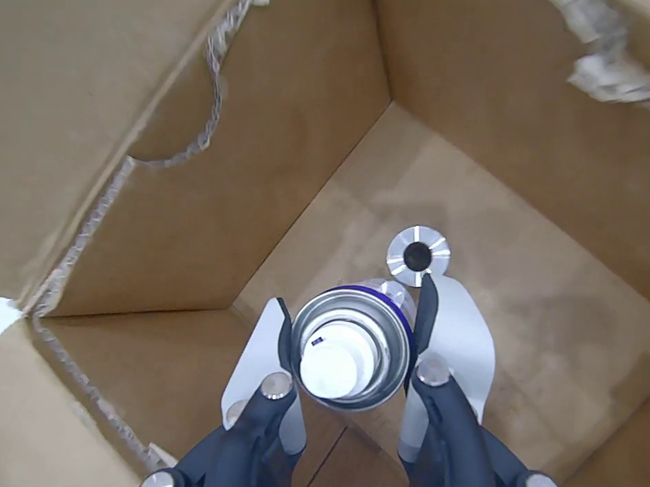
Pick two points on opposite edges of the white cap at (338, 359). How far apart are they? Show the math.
Physical size ~ 2.2 cm
Opposite edges: (334, 398), (343, 321)
Size in pixels = sqrt((343 - 334)**2 + (398 - 321)**2) = 78 px
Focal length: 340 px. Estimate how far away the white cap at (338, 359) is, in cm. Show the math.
Depth = focal length * physical size / size in pixels = 340 * 2.2 / 78 = 9.6 cm
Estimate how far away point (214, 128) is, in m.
0.162
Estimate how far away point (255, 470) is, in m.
0.075
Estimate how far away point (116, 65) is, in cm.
12.1
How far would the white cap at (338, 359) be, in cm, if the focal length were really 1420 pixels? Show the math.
Depth = focal length * physical size / size in pixels = 1420 * 2.2 / 78 = 40.1 cm
